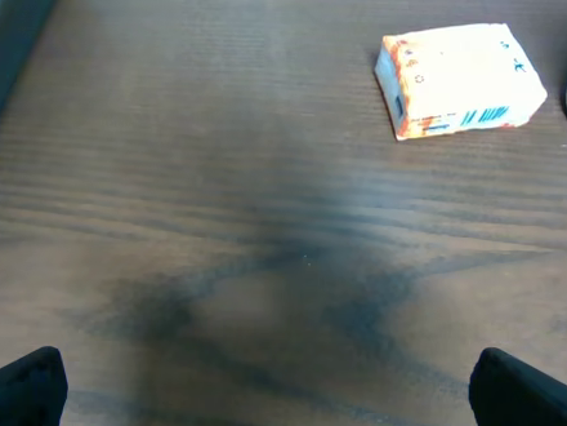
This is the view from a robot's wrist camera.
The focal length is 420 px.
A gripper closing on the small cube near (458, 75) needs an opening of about 7cm.
